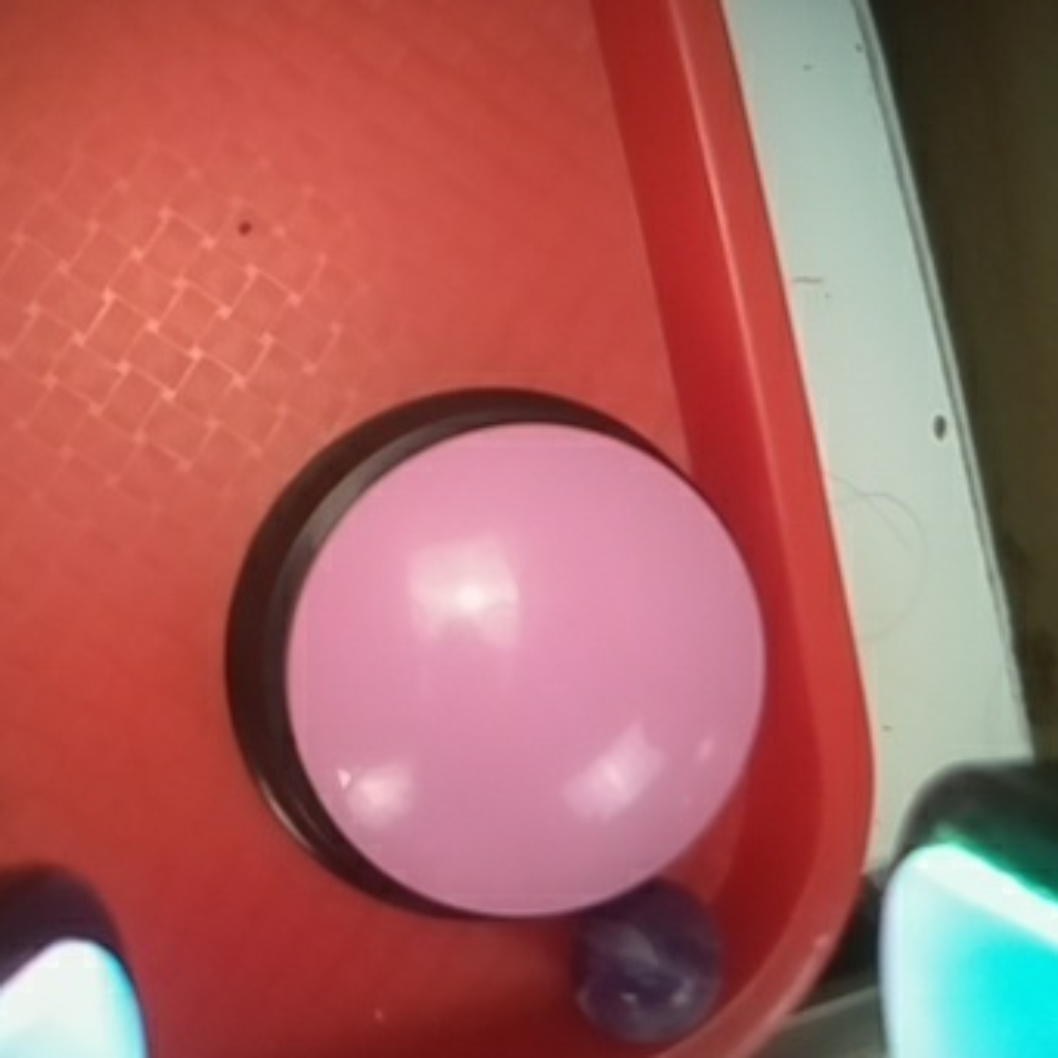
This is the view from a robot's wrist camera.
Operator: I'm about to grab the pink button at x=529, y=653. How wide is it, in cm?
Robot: About 7.0 cm
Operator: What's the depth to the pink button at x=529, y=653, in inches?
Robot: About 5.7 in
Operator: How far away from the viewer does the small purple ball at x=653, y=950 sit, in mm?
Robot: About 162 mm
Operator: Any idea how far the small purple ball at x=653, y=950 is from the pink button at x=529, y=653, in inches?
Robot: About 2.2 in
